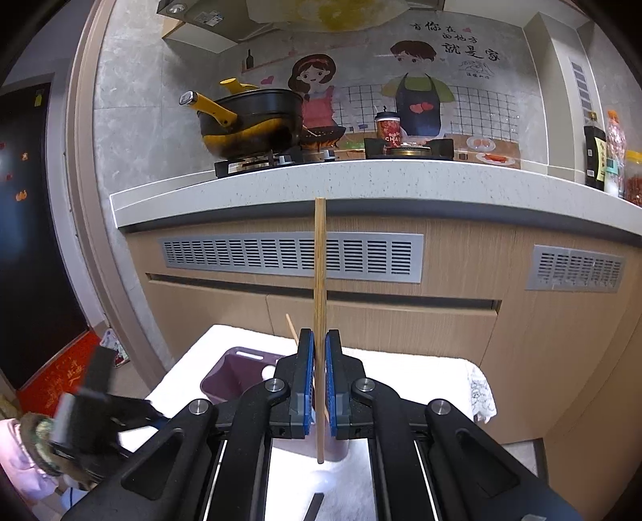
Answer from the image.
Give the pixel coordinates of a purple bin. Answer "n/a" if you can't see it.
(229,377)
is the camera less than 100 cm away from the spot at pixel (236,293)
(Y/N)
Y
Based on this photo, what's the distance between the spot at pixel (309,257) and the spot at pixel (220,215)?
19.2 cm
